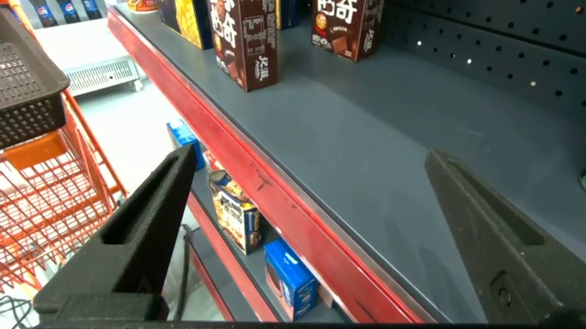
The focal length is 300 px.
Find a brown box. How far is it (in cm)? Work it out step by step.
Pixel: (346, 18)
Endpoints: (312, 30), (379, 30)
Size in the image = 379 − 312 = 67 px
True size ≈ 9.7 cm
Depth = focal length × true size / size in the image = 300 × 9.7 / 67 = 43.4 cm
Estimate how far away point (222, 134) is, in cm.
33.4
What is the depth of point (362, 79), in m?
0.39
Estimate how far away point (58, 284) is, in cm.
6.5
